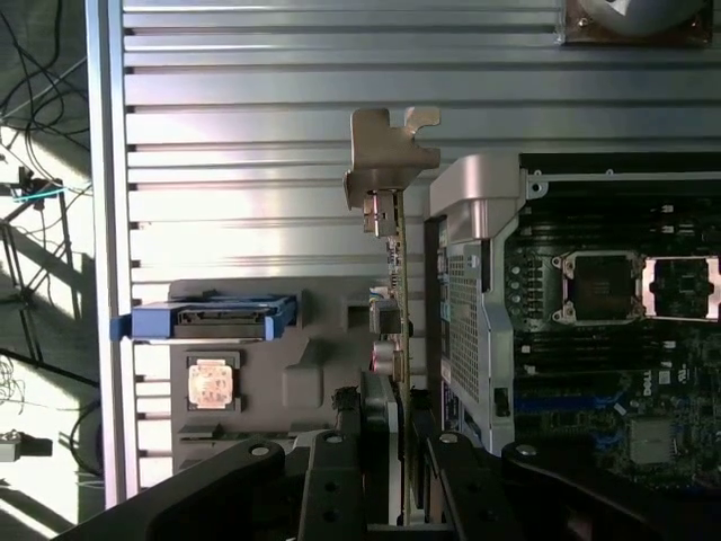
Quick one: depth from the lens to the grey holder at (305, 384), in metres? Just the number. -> 0.321
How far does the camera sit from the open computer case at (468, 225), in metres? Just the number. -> 0.326
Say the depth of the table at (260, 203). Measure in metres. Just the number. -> 0.459
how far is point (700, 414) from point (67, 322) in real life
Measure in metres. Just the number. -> 1.437
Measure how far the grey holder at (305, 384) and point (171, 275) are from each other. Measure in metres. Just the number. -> 0.224
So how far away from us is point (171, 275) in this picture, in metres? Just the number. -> 0.460
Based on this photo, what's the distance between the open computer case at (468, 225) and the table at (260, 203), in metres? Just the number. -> 0.229
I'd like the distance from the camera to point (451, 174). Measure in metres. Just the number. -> 0.326
